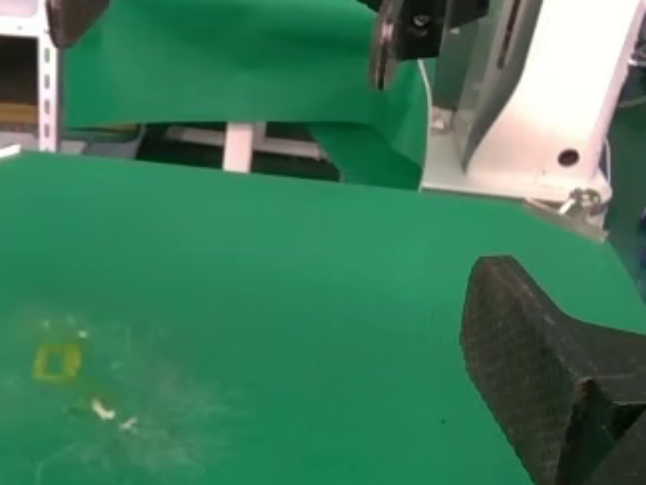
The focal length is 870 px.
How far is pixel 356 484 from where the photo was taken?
0.54 m

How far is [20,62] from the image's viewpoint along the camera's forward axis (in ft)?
6.43

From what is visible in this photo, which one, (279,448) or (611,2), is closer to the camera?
(279,448)

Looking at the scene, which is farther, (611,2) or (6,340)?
(611,2)

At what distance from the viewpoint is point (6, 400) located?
52.7cm

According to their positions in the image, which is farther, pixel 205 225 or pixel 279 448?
pixel 205 225

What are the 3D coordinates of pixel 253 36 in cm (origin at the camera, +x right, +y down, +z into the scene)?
(-12.3, -35.1, 148.0)

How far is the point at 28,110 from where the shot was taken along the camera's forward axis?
1.77 meters

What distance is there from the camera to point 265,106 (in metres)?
1.56

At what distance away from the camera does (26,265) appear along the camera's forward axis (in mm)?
647

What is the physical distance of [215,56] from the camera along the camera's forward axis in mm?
1514

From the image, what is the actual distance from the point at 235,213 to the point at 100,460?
0.31 m

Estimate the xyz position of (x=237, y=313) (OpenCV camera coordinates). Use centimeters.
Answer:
(-6.6, 5.3, 65.1)

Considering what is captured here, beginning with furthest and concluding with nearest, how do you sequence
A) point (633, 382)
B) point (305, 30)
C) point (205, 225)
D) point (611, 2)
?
point (611, 2)
point (305, 30)
point (205, 225)
point (633, 382)

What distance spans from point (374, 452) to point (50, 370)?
216 mm

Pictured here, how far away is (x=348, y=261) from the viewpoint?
738 millimetres

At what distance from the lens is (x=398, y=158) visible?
158.1 centimetres

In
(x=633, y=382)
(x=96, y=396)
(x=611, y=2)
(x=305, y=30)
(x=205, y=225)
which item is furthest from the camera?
(x=611, y=2)

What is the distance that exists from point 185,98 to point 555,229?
898 mm

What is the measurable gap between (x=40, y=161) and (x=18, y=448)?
35.3 cm

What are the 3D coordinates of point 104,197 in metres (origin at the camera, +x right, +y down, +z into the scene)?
(-0.194, -0.040, 0.748)

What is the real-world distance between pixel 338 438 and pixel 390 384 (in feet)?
0.23

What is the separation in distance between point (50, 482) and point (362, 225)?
0.39m
